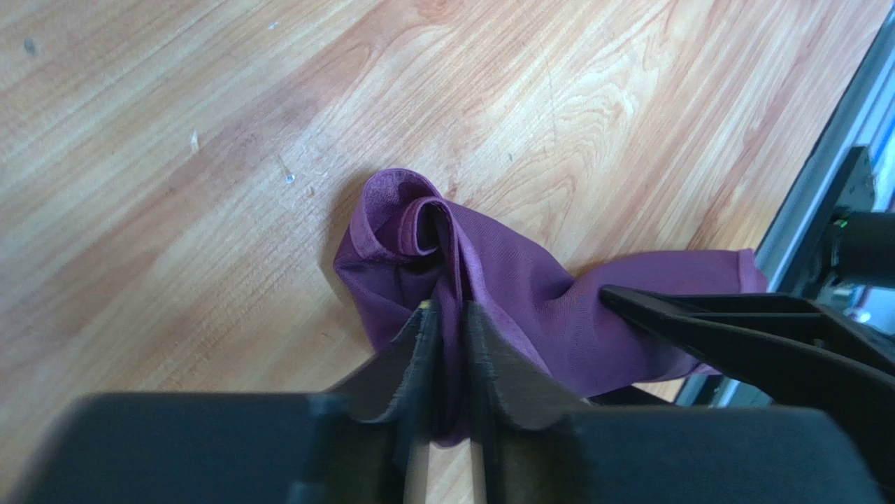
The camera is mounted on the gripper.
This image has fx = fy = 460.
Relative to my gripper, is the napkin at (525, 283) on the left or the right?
right
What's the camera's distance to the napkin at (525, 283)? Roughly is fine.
193 mm
